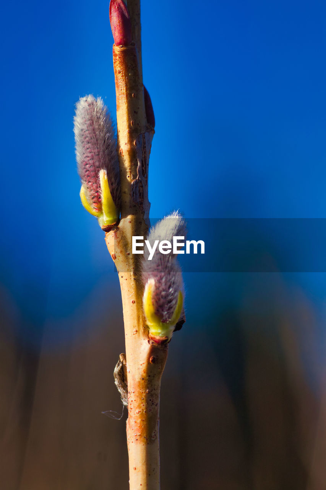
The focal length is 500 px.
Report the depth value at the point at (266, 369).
Approx. 11.7 cm
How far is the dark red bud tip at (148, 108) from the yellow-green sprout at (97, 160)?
Approx. 1.6 cm
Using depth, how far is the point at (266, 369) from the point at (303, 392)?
Approx. 1.0 cm
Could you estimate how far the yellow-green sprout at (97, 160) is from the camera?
Approx. 9.0 cm
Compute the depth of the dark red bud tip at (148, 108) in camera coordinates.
Approx. 9.7 cm
